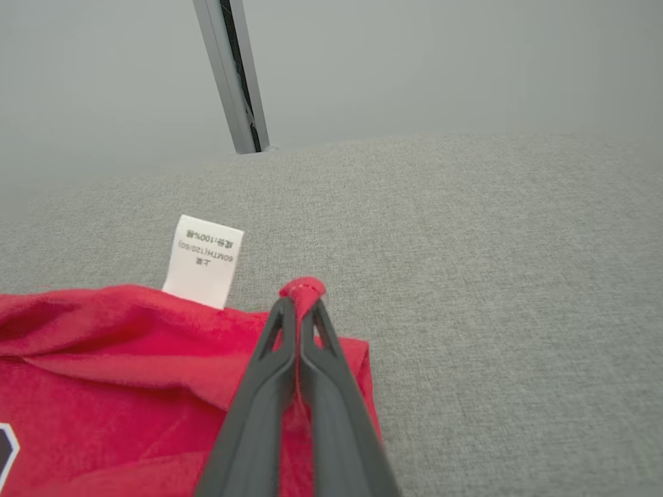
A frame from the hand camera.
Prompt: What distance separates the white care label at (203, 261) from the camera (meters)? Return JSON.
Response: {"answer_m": 0.126}

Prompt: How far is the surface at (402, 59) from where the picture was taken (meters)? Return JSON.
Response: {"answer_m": 0.568}

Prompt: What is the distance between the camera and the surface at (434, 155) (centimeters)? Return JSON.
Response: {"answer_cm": 31.1}

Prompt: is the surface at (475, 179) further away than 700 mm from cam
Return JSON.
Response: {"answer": false}

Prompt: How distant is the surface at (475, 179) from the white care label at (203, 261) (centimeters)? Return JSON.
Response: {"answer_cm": 22.0}

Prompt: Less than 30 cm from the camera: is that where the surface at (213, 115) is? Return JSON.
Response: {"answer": false}

